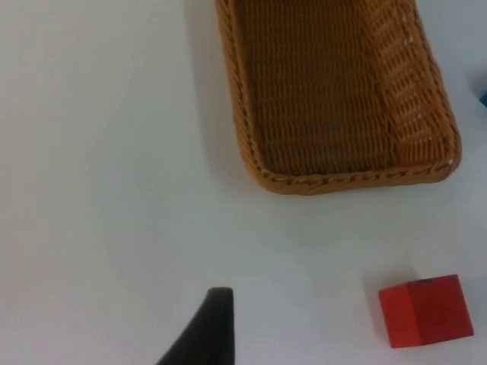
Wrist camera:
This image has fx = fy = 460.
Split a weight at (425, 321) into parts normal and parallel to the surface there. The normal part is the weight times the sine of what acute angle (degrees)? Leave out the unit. 87
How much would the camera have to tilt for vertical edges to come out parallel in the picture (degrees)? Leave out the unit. 66
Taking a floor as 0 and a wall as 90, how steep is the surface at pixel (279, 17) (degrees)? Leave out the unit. 0
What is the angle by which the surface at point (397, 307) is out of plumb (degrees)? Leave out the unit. 1
